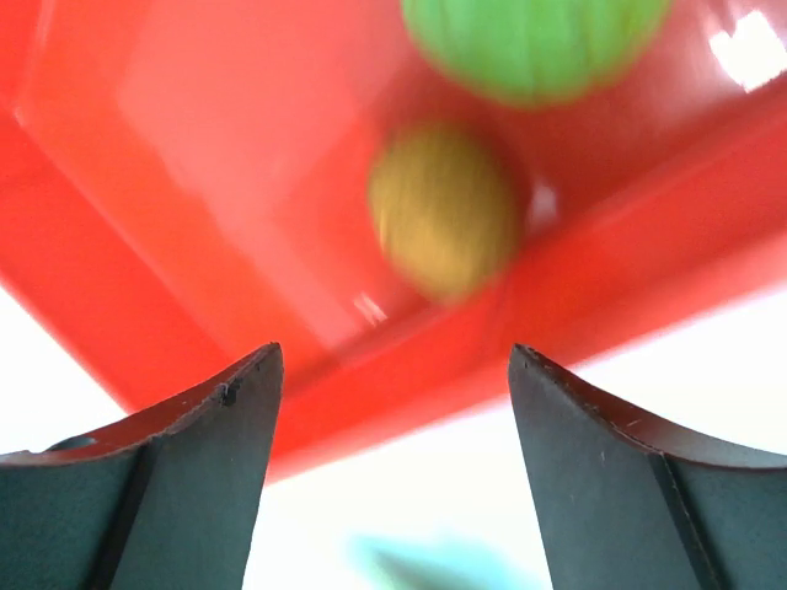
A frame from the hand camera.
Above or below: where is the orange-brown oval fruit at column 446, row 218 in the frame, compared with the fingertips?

Above

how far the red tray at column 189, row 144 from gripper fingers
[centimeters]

~18.0 centimetres

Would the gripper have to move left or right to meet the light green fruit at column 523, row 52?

Right

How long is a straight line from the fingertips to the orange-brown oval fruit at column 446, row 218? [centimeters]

~5.5 centimetres

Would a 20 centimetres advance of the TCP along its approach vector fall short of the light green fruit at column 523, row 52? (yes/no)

No

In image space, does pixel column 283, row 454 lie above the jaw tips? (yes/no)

No

